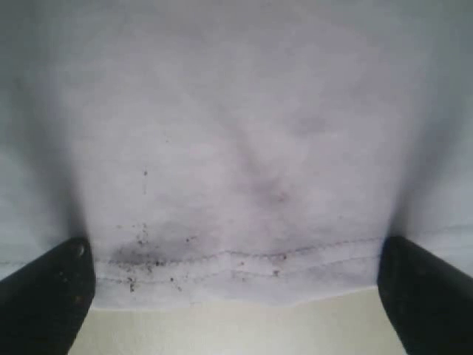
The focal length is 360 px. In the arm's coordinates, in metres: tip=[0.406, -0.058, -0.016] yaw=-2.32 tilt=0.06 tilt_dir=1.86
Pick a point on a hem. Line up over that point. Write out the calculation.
Hem: at (244, 262)
Where the gripper would land: (240, 262)
Gap right in the picture ≈ 0.001 m
Gap up in the picture ≈ 0.000 m
Picture right, in the arm's axes = (cos(yaw), sin(yaw)) = (cos(-2.32), sin(-2.32)) = (-0.681, -0.732)
Picture up, in the arm's axes = (-sin(yaw), cos(yaw)) = (0.732, -0.681)
Move = gap right * picture right + gap up * picture up = 0.001 * (-0.681, -0.732) + 0.000 * (0.732, -0.681) = (-0.001, -0.001) m
New position = tip + move = (0.406, -0.058) + (-0.001, -0.001) = (0.405, -0.059) m
Distance to move = sqrt((-0.001)^2 + (-0.001)^2) = 0.001 m
Lined up before the move (within 0.02 m)? 0.001 < 0.02, so yes
